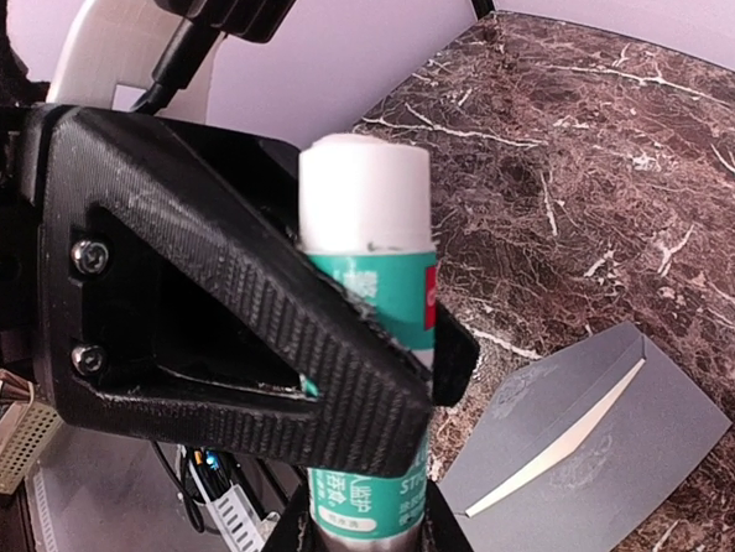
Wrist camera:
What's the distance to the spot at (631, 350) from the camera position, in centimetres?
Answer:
29.8
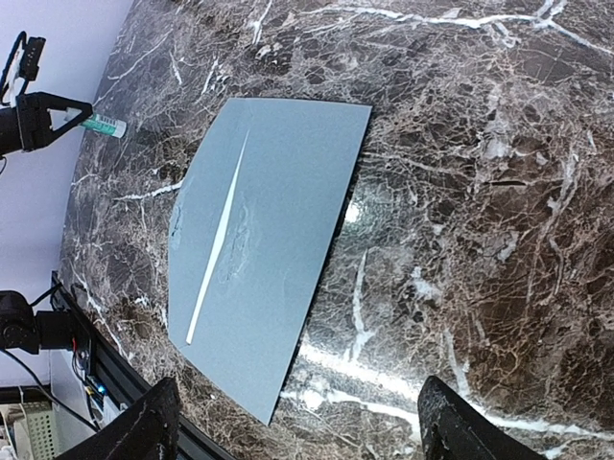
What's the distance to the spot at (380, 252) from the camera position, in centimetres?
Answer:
17.3
